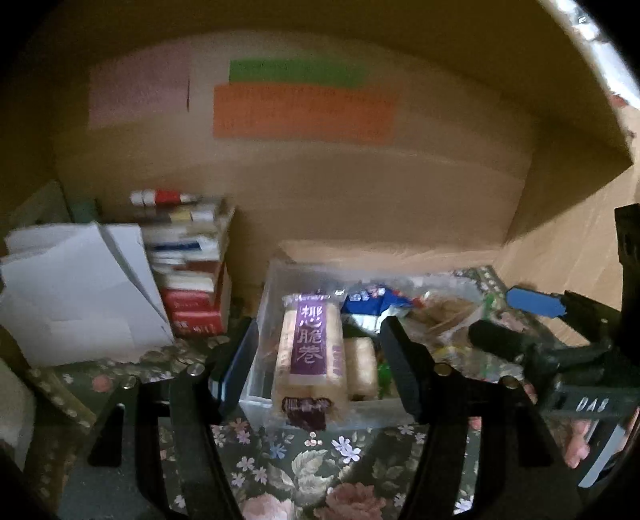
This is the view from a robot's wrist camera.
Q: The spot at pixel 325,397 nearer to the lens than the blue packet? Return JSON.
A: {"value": true}
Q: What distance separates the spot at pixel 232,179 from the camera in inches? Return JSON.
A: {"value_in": 10.3}
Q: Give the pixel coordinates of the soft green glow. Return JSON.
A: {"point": null}
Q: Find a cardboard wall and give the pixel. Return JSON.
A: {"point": [360, 180]}
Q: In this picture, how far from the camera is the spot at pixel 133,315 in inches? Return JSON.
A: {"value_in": 7.3}
